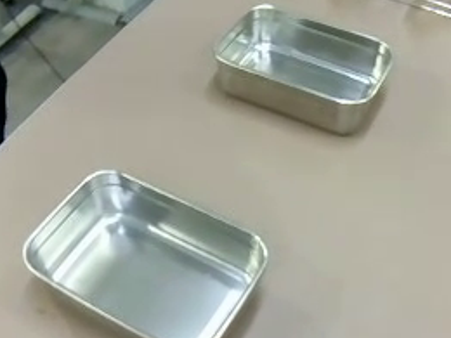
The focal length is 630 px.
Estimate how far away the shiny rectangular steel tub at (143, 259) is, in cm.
55.0
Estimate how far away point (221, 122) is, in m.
0.678
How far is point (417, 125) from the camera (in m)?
0.673
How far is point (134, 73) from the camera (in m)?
0.733
